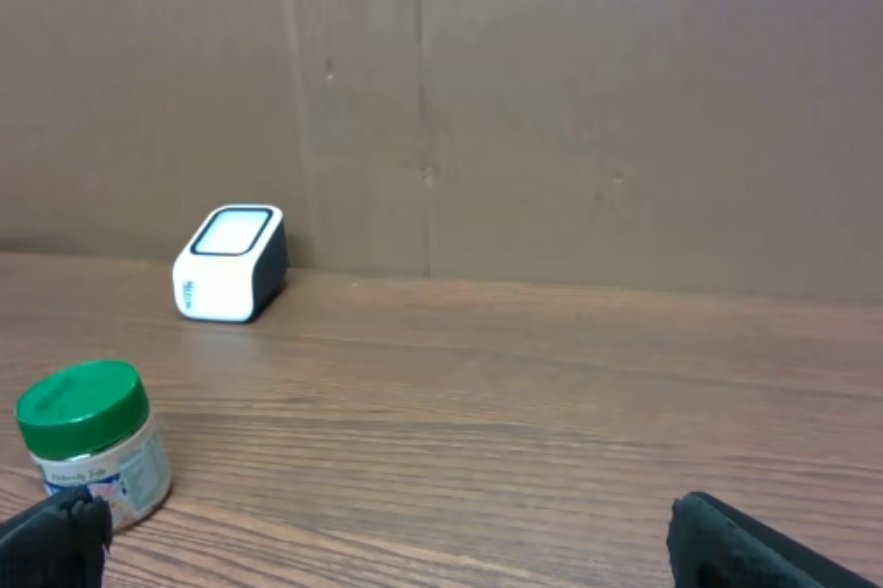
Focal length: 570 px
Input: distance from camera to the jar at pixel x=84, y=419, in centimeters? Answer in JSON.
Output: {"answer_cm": 29.7}
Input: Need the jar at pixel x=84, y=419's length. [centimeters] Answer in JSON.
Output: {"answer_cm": 10.1}
